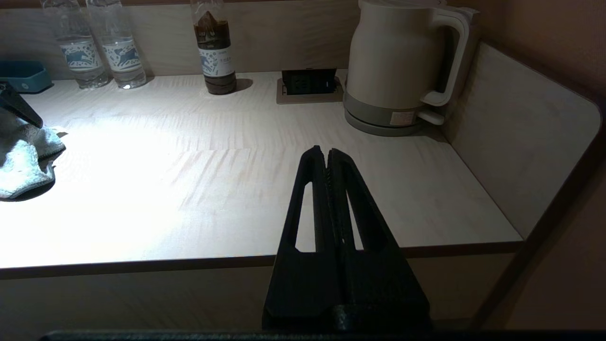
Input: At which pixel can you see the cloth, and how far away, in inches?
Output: (21, 160), 16 inches
